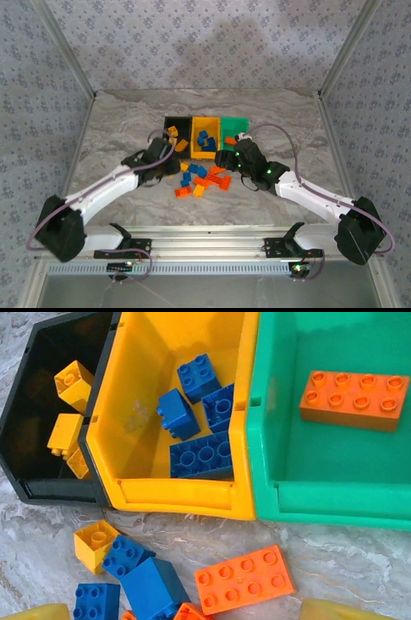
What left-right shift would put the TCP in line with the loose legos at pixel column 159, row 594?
The left-right offset of the loose legos at pixel column 159, row 594 with respect to the end effector is 16 mm to the left.
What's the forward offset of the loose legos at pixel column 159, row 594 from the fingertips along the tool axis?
The fingertips would draw even with the loose legos at pixel column 159, row 594 after a forward move of 111 mm.
